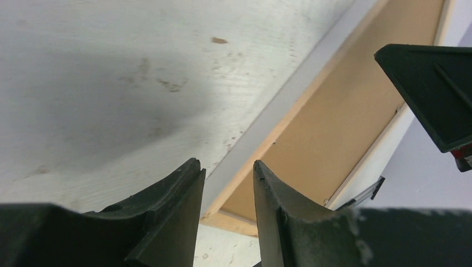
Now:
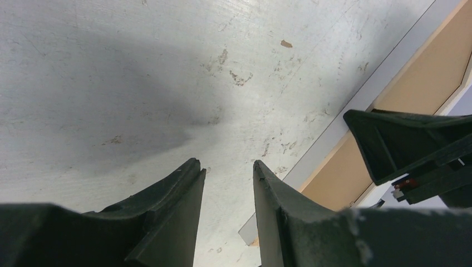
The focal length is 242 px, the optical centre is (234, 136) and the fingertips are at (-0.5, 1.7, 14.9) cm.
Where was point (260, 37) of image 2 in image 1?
[183, 38]
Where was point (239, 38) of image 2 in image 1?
[157, 43]
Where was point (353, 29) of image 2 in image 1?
[298, 13]
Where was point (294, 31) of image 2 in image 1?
[224, 26]
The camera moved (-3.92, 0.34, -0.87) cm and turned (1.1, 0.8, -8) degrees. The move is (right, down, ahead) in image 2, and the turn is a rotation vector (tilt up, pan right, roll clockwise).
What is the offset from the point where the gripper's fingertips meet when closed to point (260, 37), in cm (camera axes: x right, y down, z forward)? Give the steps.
In image 1: (183, 38)
Lens distortion: small
Without the rotation = (183, 38) rotated by (-1.1, -0.8, 8) degrees = (194, 37)
Shift in x = 194 - 260 = -66 px
Pixels from centre = 194 - 234 = -40 px
Depth = (focal length × move right - pixels from centre × move ahead) / shift = (242 × (-3.92) - (-40) × (-0.87)) / (-66) = (-948.64 - 34.8) / (-66) = -983.44 / (-66) = 14.9 cm
Right of the camera = (x - centre x) × depth / focal length = (260 - 234) × 14.9 / 242 = 1.6 cm
Down from the camera = (y - centre y) × depth / focal length = (37 - 136) × 14.9 / 242 = -6.1 cm
From the fingertips = (right, down, depth) - fingertips = (1.6, -6.1, 14.9) - (-0.5, 1.7, 14.9) = (2.1, -7.8, 0.0) cm
Between the fingers? no
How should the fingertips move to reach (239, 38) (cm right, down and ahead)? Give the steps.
In image 1: (157, 43)
Lens distortion: small
Without the rotation = (157, 43) rotated by (-1.1, -0.8, 8) degrees = (167, 38)
Shift in x = 167 - 239 = -72 px
Pixels from centre = 167 - 234 = -67 px
Depth = (focal length × move right - pixels from centre × move ahead) / shift = (242 × (-3.92) - (-67) × (-0.87)) / (-72) = (-948.64 - 58.29) / (-72) = -1006.93 / (-72) = 14.0 cm
Right of the camera = (x - centre x) × depth / focal length = (239 - 234) × 14.0 / 242 = 0.3 cm
Down from the camera = (y - centre y) × depth / focal length = (38 - 136) × 14.0 / 242 = -5.7 cm
From the fingertips = (right, down, depth) - fingertips = (0.3, -5.7, 14.0) - (-0.5, 1.7, 14.9) = (0.8, -7.4, -0.9) cm
Between the fingers? no
